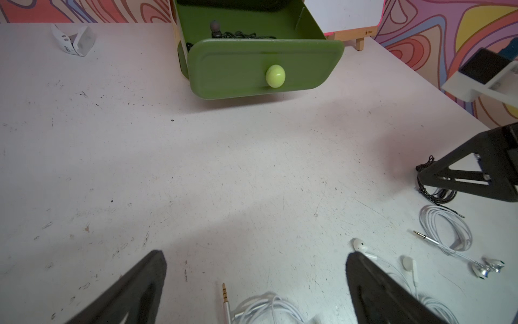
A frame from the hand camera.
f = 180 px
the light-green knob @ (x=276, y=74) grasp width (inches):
0.9
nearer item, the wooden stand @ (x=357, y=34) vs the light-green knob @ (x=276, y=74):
light-green knob
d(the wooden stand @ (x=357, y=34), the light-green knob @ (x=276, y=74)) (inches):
16.2
